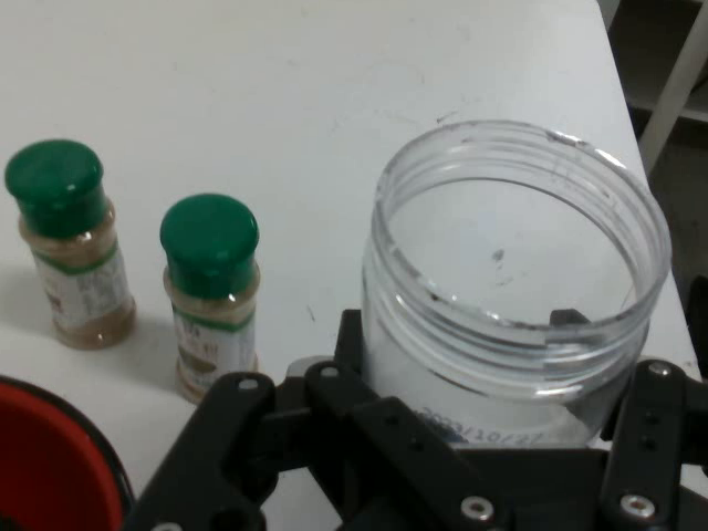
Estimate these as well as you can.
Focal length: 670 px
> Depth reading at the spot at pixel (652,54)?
About 49.9 in.
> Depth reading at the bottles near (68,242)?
About 10.9 in.
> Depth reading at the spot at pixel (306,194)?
About 16.7 in.
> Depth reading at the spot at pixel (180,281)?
About 10.0 in.
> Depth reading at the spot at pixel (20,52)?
About 19.6 in.
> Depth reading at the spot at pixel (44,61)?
About 19.4 in.
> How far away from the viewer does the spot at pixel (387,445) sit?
About 4.2 in.
